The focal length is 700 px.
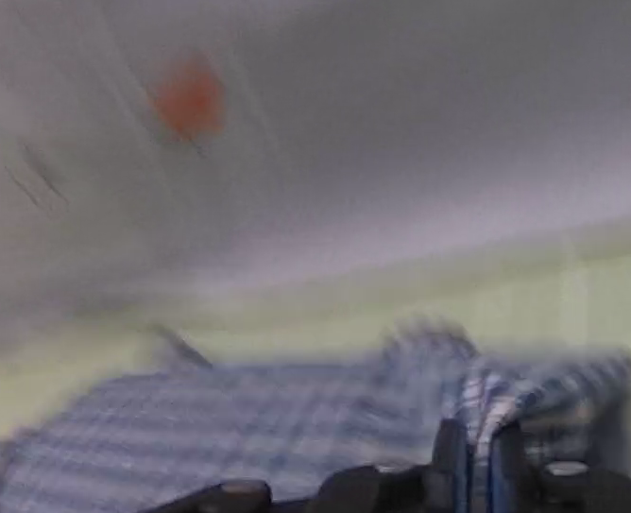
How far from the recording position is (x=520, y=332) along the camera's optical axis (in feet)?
1.05

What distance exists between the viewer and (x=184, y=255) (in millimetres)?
446

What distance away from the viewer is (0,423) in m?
0.50

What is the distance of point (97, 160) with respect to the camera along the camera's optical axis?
41.5 centimetres

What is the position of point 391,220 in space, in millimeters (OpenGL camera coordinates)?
(40, 19, -371)

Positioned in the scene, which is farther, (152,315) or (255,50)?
(152,315)

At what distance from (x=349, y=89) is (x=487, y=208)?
3.58 inches

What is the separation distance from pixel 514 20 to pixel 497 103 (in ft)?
0.14

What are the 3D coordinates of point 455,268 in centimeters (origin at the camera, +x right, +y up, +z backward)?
(7.5, -0.7, -37.3)

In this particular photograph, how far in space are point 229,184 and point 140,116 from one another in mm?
64

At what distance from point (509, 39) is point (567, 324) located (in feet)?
0.43

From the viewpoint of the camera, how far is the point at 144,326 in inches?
19.81

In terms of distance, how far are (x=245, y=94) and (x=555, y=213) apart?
0.544ft

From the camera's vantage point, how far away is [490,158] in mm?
325

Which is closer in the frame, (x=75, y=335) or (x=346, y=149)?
(x=346, y=149)

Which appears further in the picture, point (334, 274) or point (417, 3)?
point (334, 274)

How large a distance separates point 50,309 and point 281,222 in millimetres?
244

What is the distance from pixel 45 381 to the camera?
0.52 m

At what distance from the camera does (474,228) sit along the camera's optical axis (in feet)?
1.16

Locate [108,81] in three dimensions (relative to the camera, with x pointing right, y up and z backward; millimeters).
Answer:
(-117, 94, -371)

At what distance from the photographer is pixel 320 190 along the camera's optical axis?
1.229 ft
